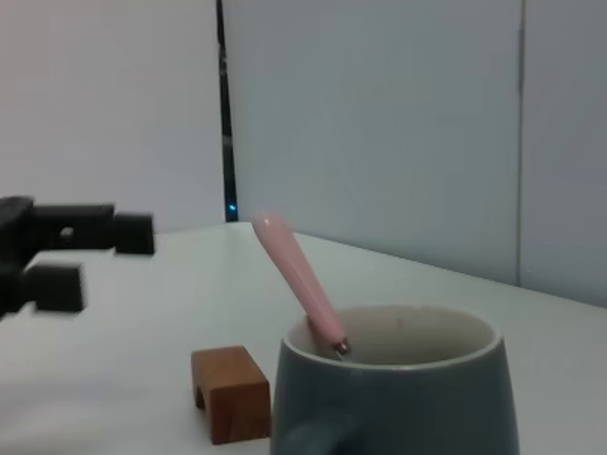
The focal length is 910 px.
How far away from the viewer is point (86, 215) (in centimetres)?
47.9

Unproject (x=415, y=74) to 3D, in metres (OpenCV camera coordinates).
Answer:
(0.095, -0.131, 0.775)

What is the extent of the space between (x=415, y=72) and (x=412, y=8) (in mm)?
53

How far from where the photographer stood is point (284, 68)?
0.917m

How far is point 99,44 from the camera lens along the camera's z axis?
899mm

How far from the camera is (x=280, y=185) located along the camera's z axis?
3.142ft

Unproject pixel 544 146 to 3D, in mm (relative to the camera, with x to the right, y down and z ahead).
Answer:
(181, -61, 677)

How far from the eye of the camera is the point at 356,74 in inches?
32.78

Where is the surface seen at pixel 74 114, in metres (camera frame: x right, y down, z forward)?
(-0.221, -0.109, 0.897)

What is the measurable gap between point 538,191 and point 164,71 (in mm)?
428

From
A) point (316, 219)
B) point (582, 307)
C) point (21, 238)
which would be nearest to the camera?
point (21, 238)

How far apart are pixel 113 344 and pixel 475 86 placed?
0.344 m

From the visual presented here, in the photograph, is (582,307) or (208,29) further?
(208,29)

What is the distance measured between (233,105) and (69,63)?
0.611 feet

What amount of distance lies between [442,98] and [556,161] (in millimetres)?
125

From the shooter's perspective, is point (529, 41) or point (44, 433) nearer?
point (44, 433)

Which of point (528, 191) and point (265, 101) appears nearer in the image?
point (528, 191)

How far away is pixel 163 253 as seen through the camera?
879 mm

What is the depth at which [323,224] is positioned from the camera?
910 millimetres

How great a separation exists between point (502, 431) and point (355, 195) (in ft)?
1.866

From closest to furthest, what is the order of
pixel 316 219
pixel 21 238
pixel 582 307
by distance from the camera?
1. pixel 21 238
2. pixel 582 307
3. pixel 316 219

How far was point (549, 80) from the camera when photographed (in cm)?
66.5

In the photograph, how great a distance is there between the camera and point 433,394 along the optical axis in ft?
0.942
